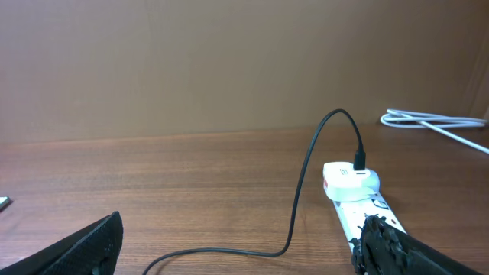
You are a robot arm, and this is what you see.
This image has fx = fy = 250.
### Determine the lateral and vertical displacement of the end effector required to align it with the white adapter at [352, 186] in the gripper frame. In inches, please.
right 5.7; down 4.9

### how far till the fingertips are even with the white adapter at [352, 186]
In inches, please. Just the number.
7.8

